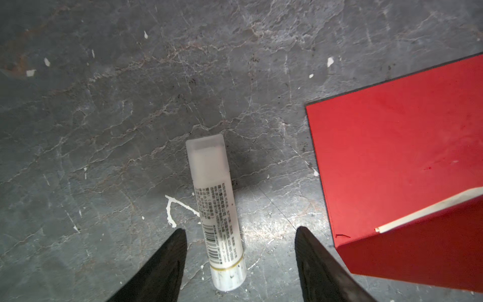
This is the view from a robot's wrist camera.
From the camera's view, which side of the red envelope @ (x=398, y=133) should I push, left or right, to slide it toward the white glue stick @ (x=207, y=151)? Answer: right
After a quarter turn to the right, which edge would the red envelope @ (x=398, y=133) be closer to, the bottom or top? Answer: bottom
